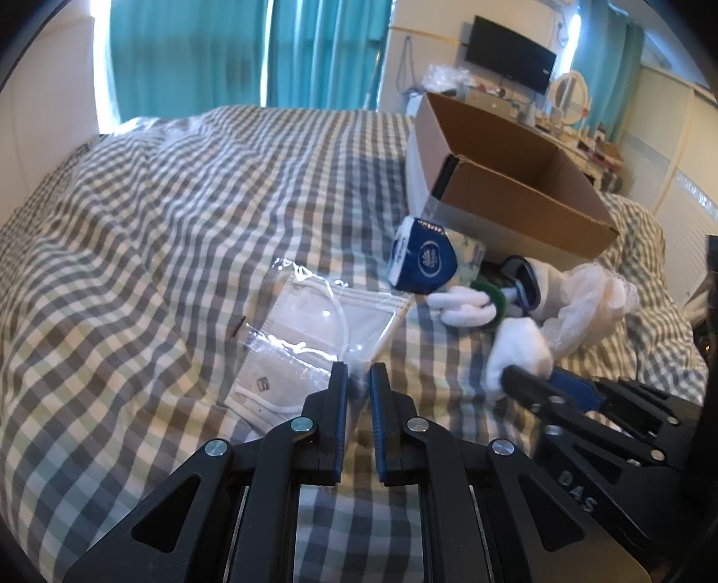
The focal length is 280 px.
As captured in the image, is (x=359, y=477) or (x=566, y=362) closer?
(x=359, y=477)

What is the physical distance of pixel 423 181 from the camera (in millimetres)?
216

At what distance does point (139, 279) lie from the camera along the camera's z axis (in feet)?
0.520

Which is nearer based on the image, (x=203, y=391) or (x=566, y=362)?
(x=203, y=391)

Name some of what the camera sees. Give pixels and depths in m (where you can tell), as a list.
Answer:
- checked duvet (157, 224): 0.208 m
- mirror (570, 94)
- bagged face mask (314, 332): 0.144 m

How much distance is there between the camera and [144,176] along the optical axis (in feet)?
0.721

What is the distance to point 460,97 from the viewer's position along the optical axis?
1303 mm

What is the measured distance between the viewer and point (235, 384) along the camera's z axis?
140mm

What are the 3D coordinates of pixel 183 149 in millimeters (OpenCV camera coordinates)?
(-237, -210, 282)

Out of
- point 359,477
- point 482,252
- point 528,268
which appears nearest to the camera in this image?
point 359,477

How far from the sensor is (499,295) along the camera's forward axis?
0.179 meters

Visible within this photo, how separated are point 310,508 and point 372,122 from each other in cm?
51.7

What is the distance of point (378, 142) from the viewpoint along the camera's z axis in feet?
1.193

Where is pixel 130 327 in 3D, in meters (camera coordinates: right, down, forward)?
(-0.147, 0.016, 0.135)

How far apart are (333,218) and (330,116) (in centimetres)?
31.8

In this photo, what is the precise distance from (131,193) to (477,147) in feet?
1.372

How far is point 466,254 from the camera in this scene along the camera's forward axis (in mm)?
199

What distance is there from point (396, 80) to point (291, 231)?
2040 millimetres
